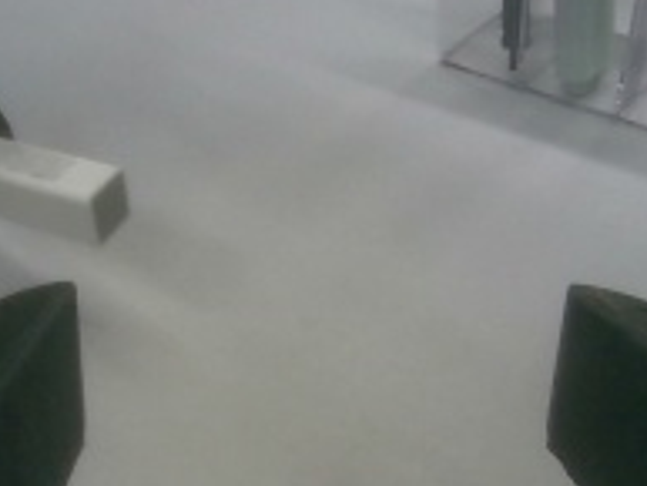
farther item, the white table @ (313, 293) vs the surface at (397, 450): The white table @ (313, 293).
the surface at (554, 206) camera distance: 26 cm.
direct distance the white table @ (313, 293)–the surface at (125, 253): 7 cm.
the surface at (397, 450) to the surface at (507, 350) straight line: 5 cm.
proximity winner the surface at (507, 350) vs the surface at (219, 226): The surface at (507, 350).
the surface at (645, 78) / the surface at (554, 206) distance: 6 cm.
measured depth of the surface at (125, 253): 26 cm.
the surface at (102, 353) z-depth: 23 cm.
